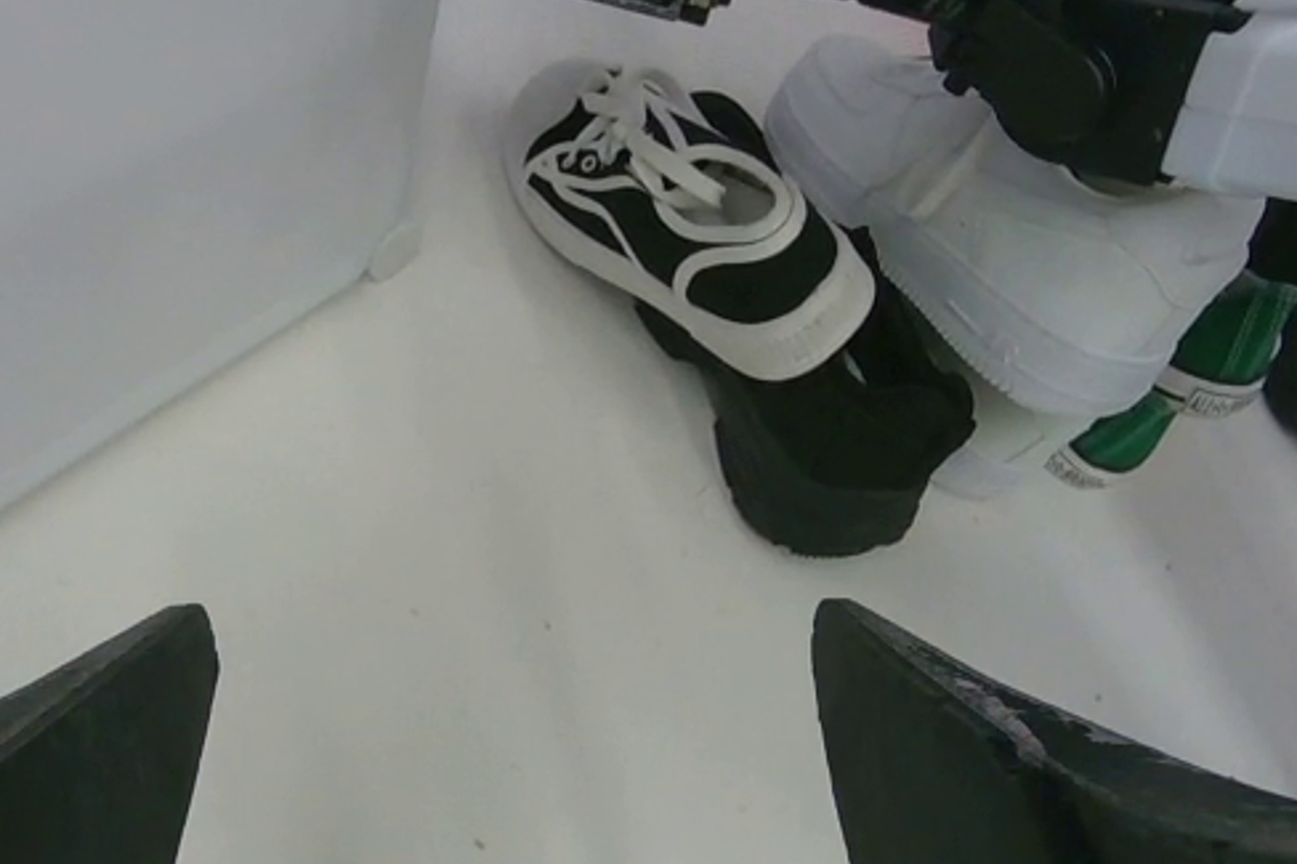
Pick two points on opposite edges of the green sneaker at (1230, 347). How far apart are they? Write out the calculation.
Actual size ≈ 7.5 cm
Opposite edges: (1193, 415), (1267, 283)
Size in pixels = √((1267 - 1193)² + (415 - 283)²) = 151 px
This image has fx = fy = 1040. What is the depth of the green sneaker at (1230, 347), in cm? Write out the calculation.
Distance = focal length · actual size / size in pixels = 1040 · 7.5 / 151 = 51.7 cm
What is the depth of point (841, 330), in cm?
45.6
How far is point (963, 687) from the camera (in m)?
0.108
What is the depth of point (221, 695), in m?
0.427
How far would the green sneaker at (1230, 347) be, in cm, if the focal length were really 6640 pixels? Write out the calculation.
Distance = focal length · actual size / size in pixels = 6640 · 7.5 / 151 = 329.8 cm
